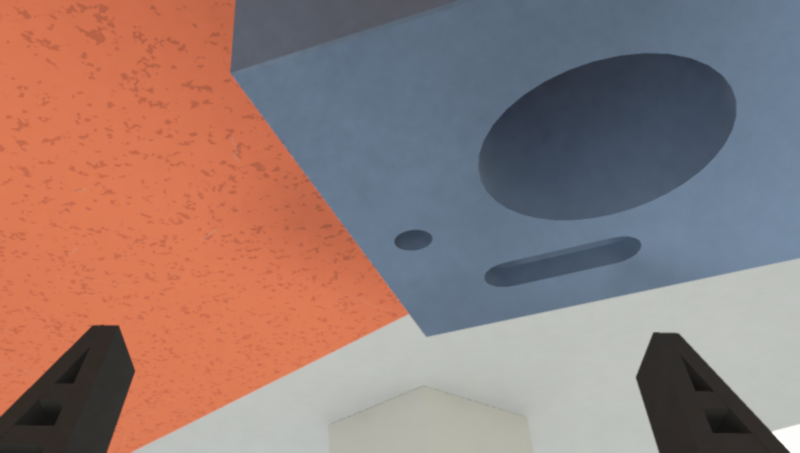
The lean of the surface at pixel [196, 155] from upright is 90°.
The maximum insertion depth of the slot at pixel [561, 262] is 0.2 in.
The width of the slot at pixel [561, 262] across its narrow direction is 0.5 in.
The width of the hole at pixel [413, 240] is 0.3 in.
